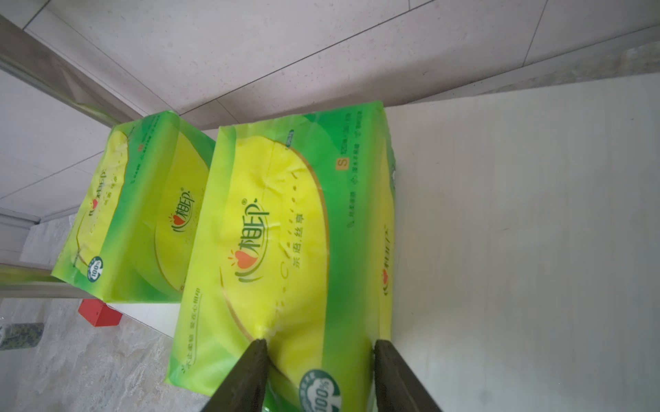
- Is the straight green pack at column 124, row 256 right of the gripper or left of it?
- left
- Is the small red block at column 95, row 311 right of the gripper or left of it?
- left
- Report the distance the small red block at column 95, row 311 lies ahead of the fingertips along the gripper's heading. Measure in cm.
- 17.3 cm
- how far till the fingertips are even with the straight green pack at column 124, row 256
Measure in cm.
- 6.7 cm
